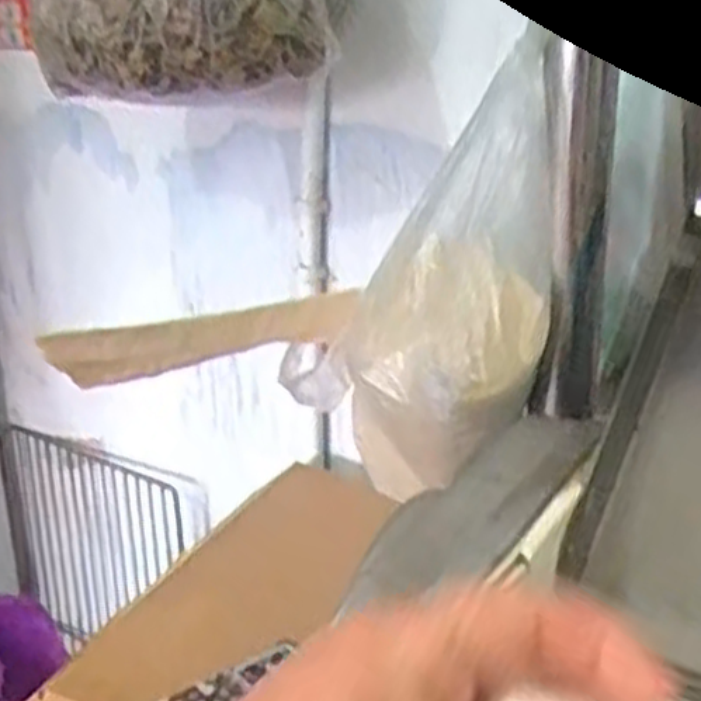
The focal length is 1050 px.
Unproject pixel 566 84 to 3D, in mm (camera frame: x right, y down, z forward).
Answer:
(108, -133, 534)

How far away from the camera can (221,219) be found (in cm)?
108.7

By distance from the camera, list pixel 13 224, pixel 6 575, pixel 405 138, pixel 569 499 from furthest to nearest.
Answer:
pixel 6 575
pixel 13 224
pixel 405 138
pixel 569 499

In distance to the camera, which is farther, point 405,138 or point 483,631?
point 405,138

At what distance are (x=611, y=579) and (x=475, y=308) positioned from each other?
0.443 feet

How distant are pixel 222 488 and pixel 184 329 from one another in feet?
2.034

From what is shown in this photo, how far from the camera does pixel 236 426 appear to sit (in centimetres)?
113.5

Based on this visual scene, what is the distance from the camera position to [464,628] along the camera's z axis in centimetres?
25.5

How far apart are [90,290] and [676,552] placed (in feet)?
2.897

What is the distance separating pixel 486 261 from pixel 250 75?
14.29 inches

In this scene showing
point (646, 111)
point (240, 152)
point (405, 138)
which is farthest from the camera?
point (240, 152)

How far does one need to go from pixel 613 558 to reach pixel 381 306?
0.157 meters

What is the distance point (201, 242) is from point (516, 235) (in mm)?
645

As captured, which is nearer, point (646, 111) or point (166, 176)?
point (646, 111)

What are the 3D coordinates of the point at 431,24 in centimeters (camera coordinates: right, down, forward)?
(6.8, -27.3, 88.8)

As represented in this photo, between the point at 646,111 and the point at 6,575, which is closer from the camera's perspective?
the point at 646,111

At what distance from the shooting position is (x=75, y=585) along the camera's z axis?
49.89 inches

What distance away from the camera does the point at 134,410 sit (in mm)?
1273

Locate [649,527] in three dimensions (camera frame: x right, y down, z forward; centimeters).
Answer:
(13.0, 7.7, 46.4)

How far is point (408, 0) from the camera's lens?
2.892 ft

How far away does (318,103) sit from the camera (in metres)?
0.923

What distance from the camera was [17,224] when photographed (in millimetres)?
1233

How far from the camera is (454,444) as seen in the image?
523 millimetres
